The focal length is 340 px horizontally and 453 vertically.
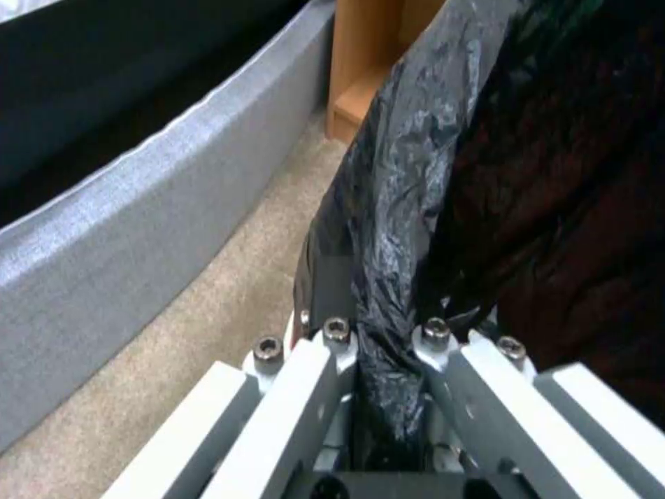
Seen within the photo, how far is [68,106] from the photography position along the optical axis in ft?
1.093

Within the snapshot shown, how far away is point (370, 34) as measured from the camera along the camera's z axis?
70.0 centimetres

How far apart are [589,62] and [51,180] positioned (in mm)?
449

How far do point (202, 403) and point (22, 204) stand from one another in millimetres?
382

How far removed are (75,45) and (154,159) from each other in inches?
4.30

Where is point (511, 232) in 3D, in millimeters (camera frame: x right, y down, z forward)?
(101, -7, 192)

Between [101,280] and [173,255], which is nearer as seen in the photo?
[101,280]

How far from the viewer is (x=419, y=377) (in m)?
0.093

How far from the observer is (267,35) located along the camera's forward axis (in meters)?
0.546

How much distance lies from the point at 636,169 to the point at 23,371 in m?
0.528

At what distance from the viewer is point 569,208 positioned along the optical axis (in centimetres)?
18.4

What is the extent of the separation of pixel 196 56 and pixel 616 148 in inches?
17.45

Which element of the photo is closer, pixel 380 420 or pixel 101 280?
pixel 380 420

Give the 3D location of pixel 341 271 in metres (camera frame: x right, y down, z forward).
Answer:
(0.003, 0.005, 0.109)

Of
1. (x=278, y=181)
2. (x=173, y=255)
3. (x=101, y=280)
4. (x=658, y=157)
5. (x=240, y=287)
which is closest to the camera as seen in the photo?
(x=658, y=157)

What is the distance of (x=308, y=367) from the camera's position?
8.4 cm

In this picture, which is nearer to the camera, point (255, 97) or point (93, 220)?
point (93, 220)

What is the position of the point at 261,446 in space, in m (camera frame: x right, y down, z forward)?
(-0.014, 0.028, 0.065)

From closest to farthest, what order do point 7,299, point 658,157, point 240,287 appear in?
point 658,157
point 7,299
point 240,287

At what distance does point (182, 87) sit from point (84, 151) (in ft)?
0.421

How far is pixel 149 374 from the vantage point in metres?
0.451

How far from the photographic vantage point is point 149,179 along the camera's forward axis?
38.7cm

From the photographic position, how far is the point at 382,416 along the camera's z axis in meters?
0.092
